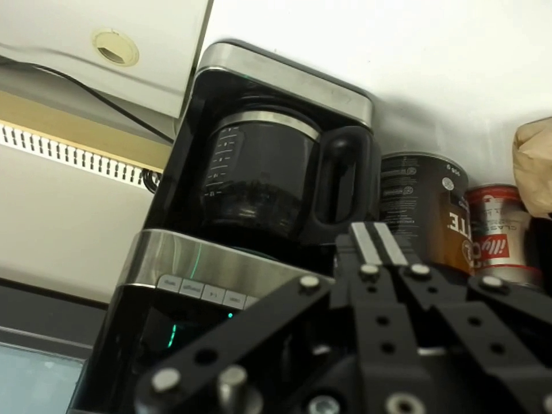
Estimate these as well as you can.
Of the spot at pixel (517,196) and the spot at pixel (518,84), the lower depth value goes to the spot at pixel (518,84).
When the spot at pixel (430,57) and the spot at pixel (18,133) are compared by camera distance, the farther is the spot at pixel (18,133).
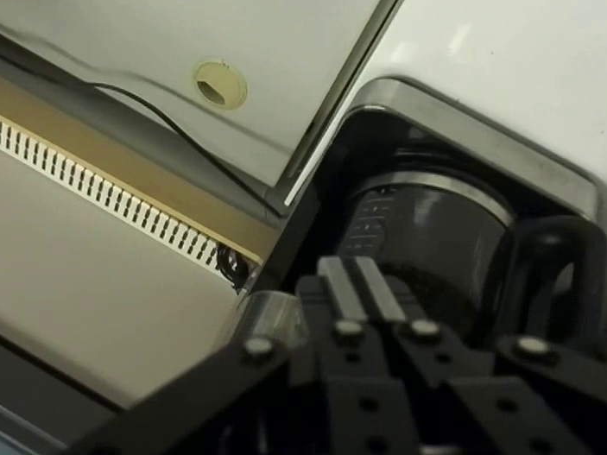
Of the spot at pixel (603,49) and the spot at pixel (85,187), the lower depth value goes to the spot at pixel (603,49).
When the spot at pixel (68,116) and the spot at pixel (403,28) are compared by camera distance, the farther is the spot at pixel (68,116).
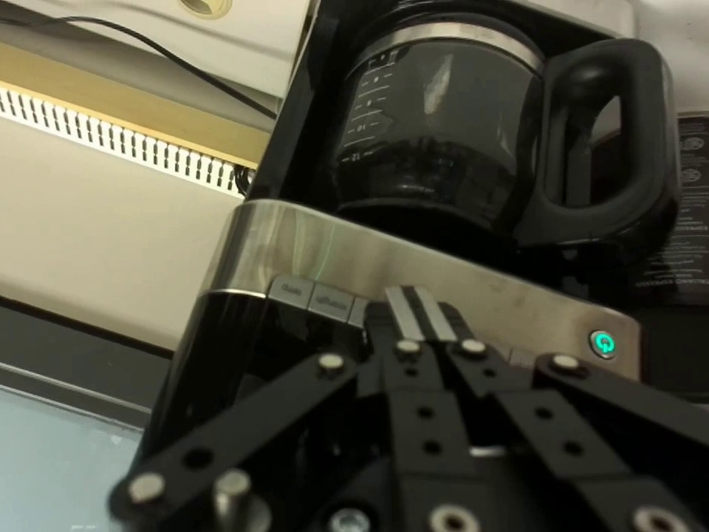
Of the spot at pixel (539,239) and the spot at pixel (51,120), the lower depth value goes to the spot at pixel (539,239).
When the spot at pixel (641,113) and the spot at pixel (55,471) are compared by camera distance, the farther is the spot at pixel (55,471).
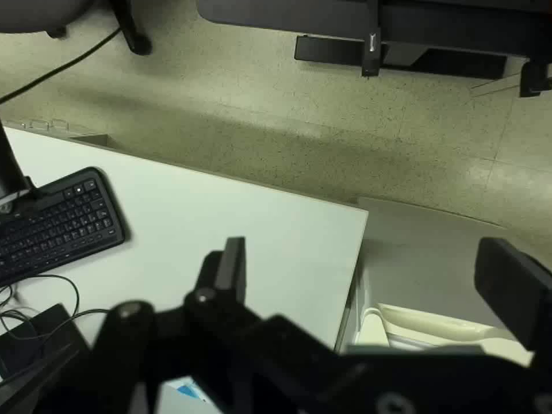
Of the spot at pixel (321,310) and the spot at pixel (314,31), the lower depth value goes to the spot at pixel (314,31).
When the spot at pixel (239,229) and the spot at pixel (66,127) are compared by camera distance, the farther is the spot at pixel (66,127).
